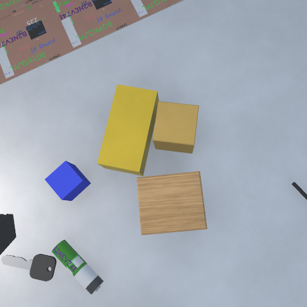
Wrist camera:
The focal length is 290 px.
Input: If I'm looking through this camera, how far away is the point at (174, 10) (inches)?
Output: Approx. 11.9 in
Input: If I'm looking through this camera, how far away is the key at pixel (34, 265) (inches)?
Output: Approx. 10.1 in
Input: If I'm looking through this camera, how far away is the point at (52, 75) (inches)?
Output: Approx. 11.7 in
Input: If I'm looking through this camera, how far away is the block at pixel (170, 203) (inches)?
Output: Approx. 7.9 in
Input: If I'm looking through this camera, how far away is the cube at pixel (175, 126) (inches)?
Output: Approx. 9.4 in
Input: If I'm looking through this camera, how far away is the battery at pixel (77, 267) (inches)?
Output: Approx. 9.6 in
